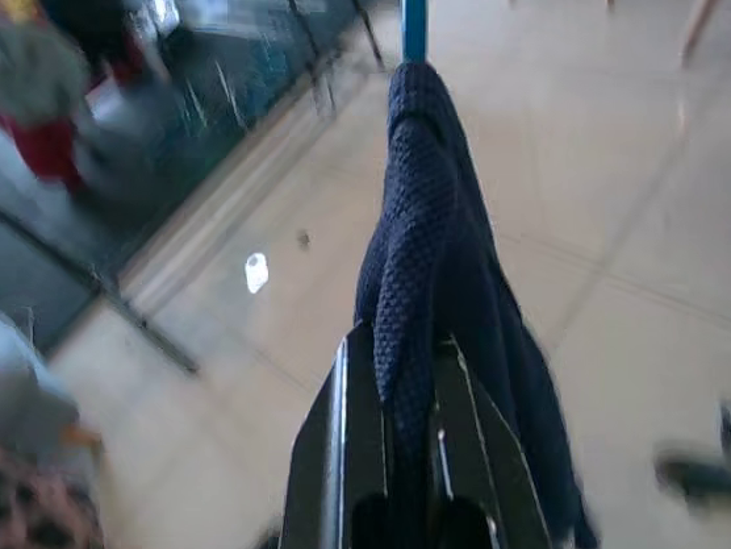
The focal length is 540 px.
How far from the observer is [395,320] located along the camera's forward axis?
7.9 cm

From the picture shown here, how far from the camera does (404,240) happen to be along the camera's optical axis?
83 mm

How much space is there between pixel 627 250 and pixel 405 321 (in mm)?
1153

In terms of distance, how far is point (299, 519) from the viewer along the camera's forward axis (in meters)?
0.065

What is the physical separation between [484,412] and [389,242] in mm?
30

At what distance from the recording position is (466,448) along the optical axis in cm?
6.9

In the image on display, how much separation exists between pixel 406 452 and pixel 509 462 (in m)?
0.013

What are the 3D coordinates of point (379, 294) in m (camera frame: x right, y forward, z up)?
(0.002, 0.091, -0.003)

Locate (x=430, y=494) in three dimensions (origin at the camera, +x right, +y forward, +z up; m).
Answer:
(0.008, 0.069, -0.028)

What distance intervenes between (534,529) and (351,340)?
37mm

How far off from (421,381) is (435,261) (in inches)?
0.73

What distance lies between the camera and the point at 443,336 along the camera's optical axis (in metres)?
0.086

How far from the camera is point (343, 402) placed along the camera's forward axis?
0.074 metres

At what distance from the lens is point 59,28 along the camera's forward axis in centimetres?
93.6

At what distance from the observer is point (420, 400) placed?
75 millimetres

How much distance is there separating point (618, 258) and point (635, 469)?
41.5 centimetres

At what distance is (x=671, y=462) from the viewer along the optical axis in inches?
34.77

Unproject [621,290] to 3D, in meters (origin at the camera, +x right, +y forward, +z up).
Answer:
(0.506, 1.063, -0.031)
